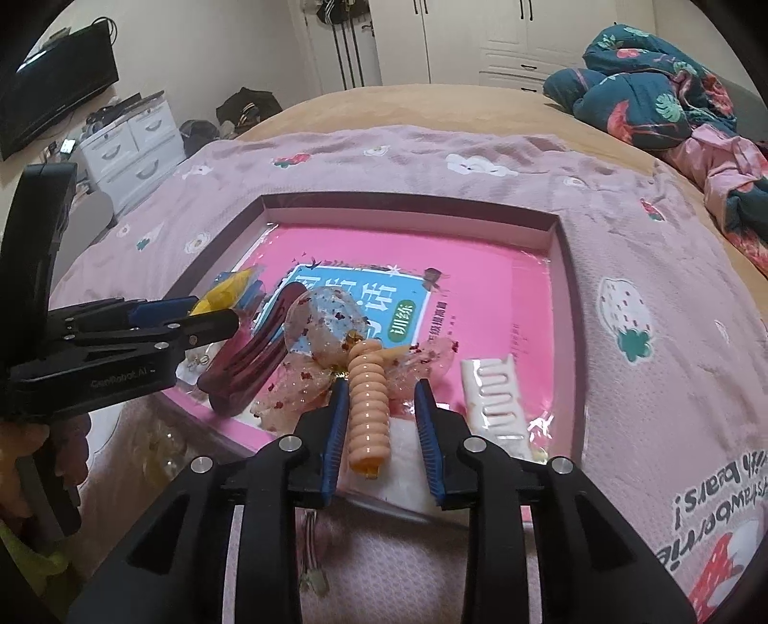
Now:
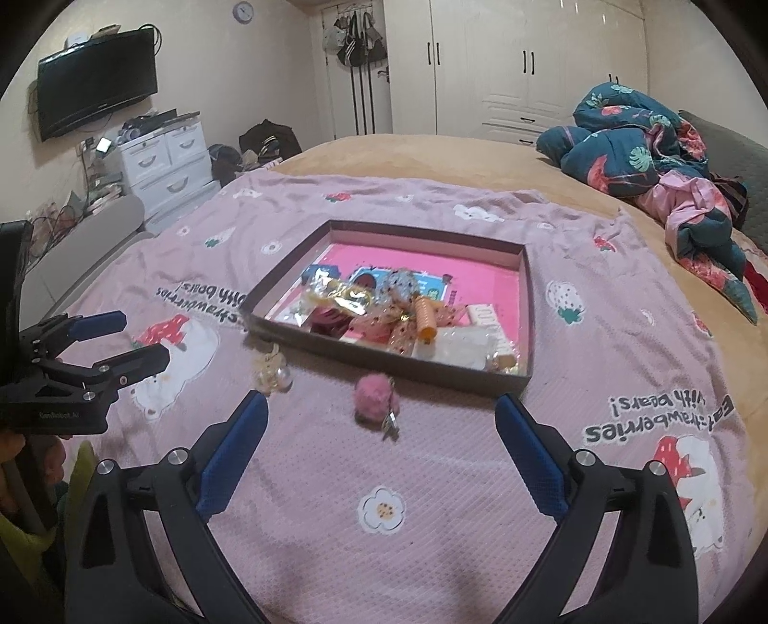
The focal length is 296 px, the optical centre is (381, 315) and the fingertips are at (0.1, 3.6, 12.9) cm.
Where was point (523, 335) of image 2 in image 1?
[568, 400]
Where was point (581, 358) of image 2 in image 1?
[648, 433]
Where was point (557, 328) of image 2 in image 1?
[617, 375]
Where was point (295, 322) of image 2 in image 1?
[190, 380]
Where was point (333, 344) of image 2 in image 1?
[217, 441]
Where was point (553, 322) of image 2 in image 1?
[611, 365]
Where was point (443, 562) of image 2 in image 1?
out of view
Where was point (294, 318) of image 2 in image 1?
[192, 370]
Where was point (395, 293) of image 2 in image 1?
[316, 339]
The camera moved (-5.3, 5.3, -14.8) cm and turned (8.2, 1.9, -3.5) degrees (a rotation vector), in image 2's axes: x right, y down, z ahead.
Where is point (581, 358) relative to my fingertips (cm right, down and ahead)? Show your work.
Same point in image 1: (648, 433)
Lens distortion: too large to triangulate
Depth ≈ 25.5 cm
Right of the camera ≈ 20.9 cm
Down from the camera ≈ 4.6 cm
Offset = (right, down, depth) − fingertips = (20.9, 4.6, 25.5) − (0.1, 3.6, 12.9) = (20.8, 1.0, 12.6) cm
Would the fingertips close on that exact spot? no
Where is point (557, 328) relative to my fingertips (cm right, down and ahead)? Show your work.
Same point in image 1: (617, 375)
Lens distortion: too large to triangulate
Depth ≈ 28.8 cm
Right of the camera ≈ 19.7 cm
Down from the camera ≈ 1.4 cm
Offset = (right, down, depth) − fingertips = (19.7, 1.4, 28.8) − (0.1, 3.6, 12.9) = (19.6, -2.2, 15.9) cm
Would the fingertips close on that exact spot? no
